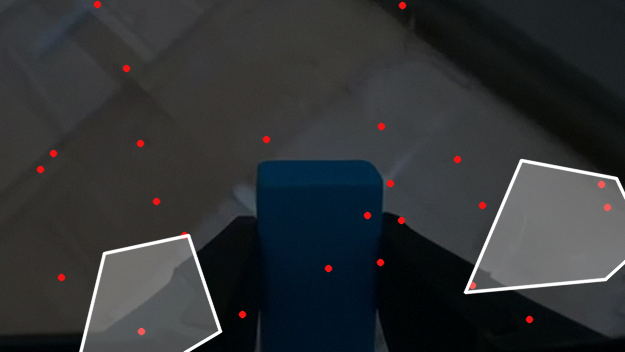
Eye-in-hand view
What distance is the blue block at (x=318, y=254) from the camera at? ~95 mm
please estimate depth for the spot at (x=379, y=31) ~239 mm
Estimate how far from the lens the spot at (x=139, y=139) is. ~226 mm
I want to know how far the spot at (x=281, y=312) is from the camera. ~98 mm
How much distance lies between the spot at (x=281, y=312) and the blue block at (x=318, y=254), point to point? ~14 mm
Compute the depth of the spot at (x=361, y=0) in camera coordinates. ~245 mm
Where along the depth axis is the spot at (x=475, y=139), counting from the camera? ~221 mm
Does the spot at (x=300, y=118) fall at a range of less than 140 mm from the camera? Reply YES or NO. NO
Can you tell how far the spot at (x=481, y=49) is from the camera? ~226 mm
